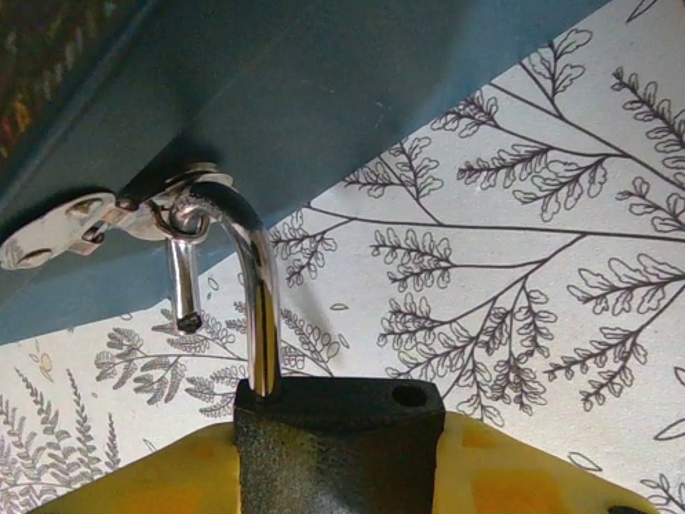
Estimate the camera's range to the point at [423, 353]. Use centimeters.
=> about 11.6 cm
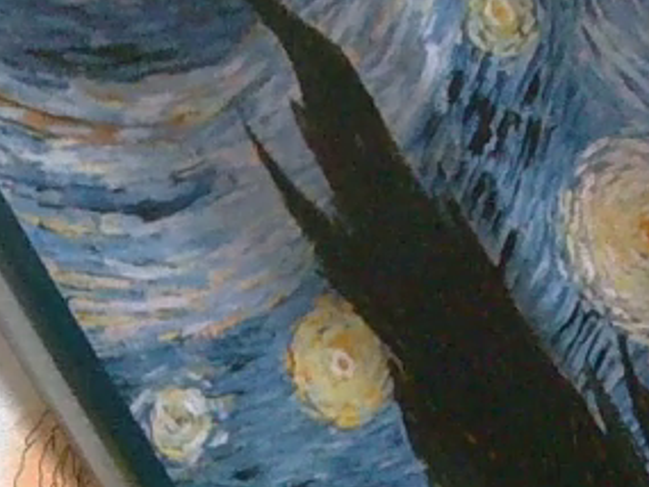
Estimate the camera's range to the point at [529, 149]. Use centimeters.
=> about 9.5 cm
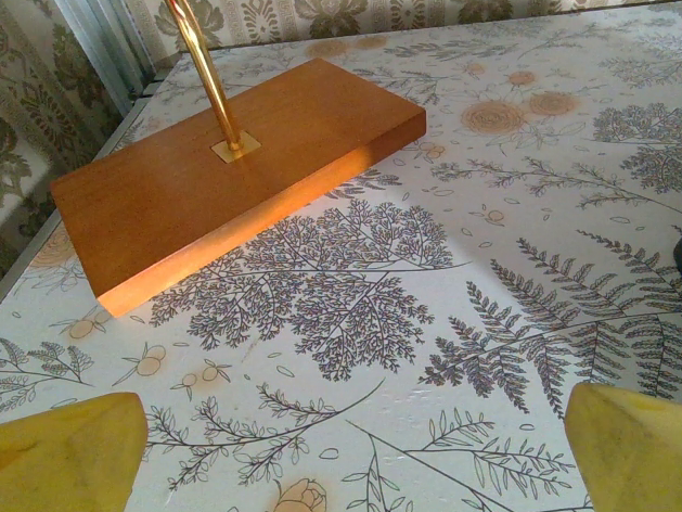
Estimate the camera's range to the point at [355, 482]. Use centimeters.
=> about 14.7 cm
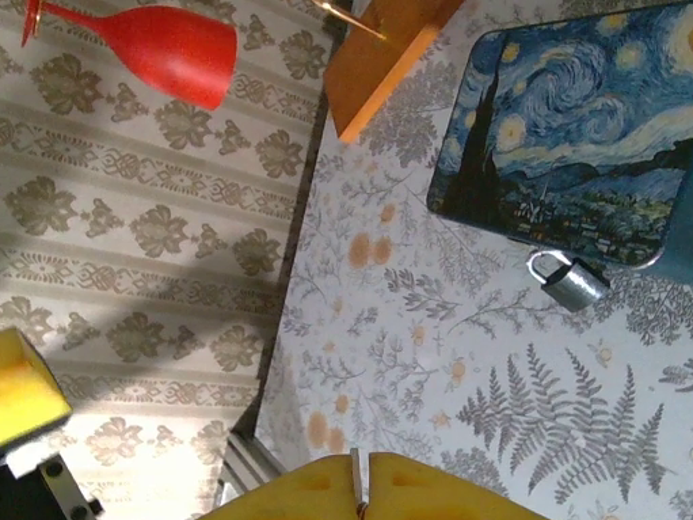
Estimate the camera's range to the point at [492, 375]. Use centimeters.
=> about 39.5 cm
